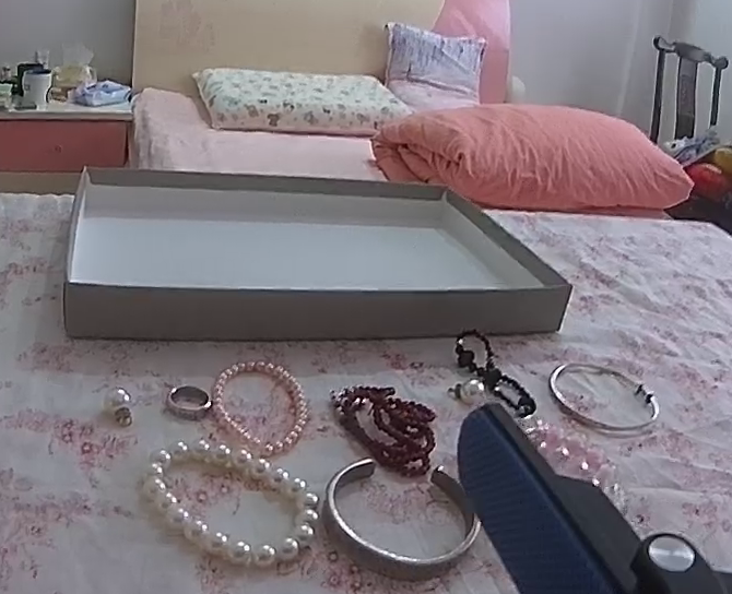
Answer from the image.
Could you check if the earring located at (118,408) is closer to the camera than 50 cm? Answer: yep
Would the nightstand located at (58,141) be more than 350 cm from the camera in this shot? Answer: nope
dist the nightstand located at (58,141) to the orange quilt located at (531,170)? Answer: 139.3 cm
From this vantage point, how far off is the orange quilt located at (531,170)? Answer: 142.7 cm
